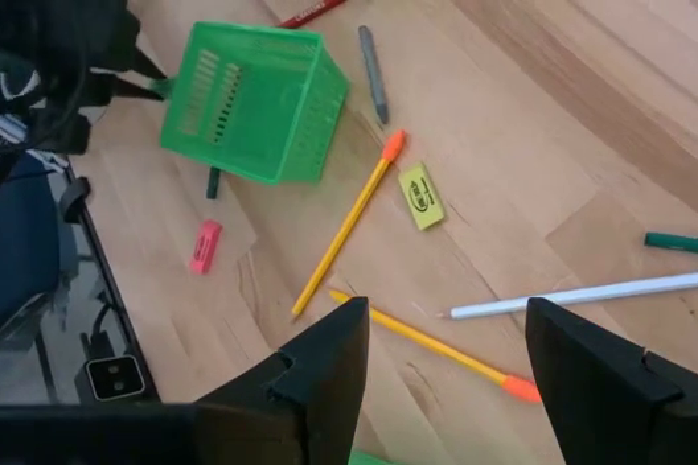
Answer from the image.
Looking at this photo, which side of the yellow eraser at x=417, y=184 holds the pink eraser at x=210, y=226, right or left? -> left
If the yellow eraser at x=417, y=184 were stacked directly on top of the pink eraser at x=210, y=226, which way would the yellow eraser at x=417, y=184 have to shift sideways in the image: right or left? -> left
